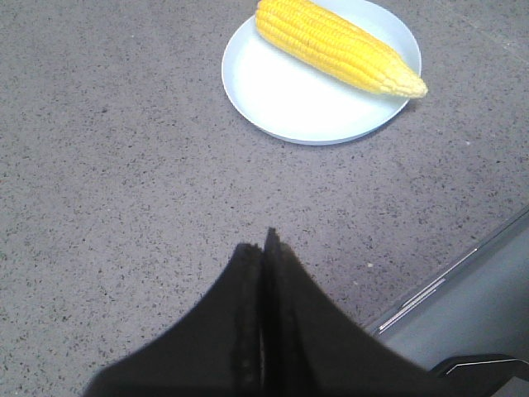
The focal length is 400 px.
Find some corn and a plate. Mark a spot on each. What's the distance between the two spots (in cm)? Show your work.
Corn: at (298, 26), depth ≈ 37.0 cm
Plate: at (300, 105), depth ≈ 37.2 cm
Difference across the image ≈ 7.1 cm
Depth difference = 37.2 − 37.0 = 0.2 cm
Straight-line distance = √(difference across the image² + depth difference²) = √(7.1² + 0.2²) = 7.1 cm
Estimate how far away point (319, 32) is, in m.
0.36
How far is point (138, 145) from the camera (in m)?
0.37
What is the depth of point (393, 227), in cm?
30.8
